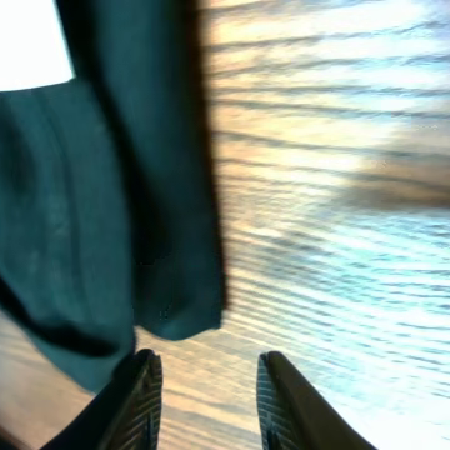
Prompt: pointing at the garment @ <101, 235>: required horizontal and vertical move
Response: 3.7 cm left, then 0.9 cm up

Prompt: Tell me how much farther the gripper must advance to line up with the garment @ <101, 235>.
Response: 5.3 cm

